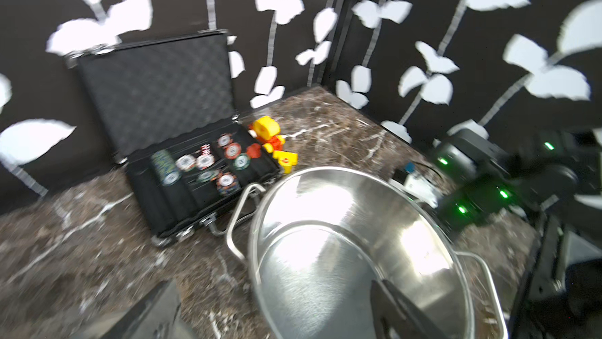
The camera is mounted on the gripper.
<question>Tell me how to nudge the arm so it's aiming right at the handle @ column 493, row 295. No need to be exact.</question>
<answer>Right by 24 centimeters, then down by 15 centimeters.</answer>
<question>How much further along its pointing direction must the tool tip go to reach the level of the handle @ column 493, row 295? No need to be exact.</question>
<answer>10 centimeters.</answer>
